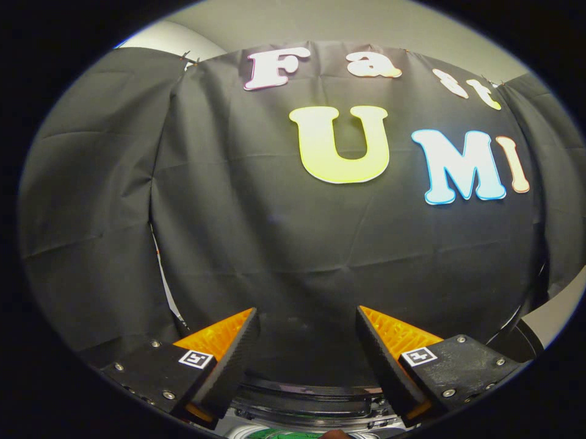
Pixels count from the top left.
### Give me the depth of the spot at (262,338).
Around 0.54 m.

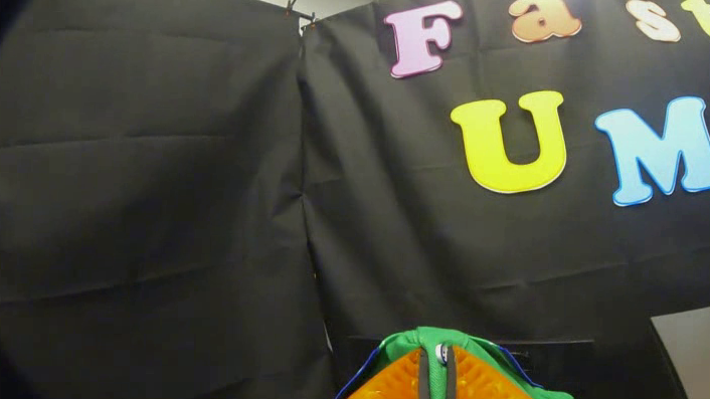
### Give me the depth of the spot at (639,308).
Around 0.57 m.

